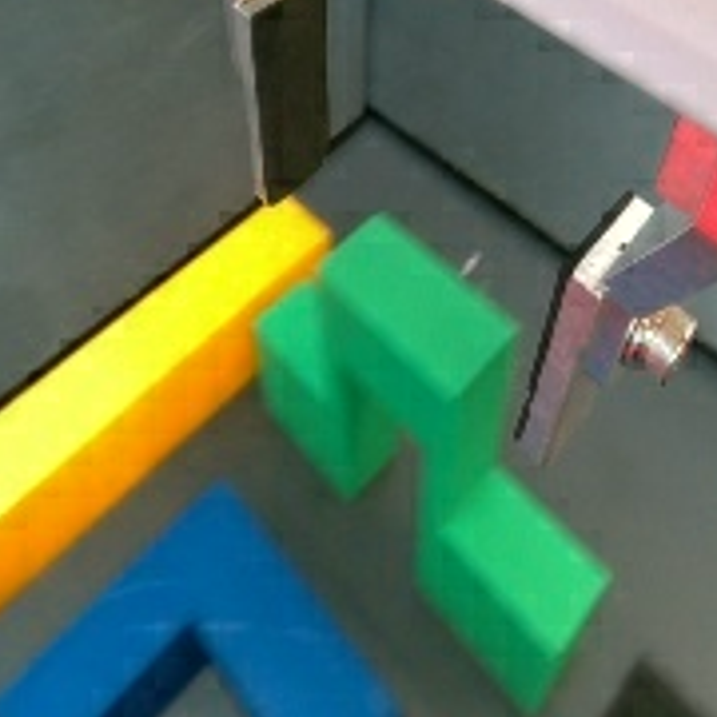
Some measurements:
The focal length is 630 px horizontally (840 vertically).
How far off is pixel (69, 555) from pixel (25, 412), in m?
0.050 meters.
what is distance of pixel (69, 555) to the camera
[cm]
26.9 centimeters.
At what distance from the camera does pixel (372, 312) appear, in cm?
19.7 centimeters.
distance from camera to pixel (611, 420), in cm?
29.4 centimeters.
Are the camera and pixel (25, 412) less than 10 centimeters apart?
No.
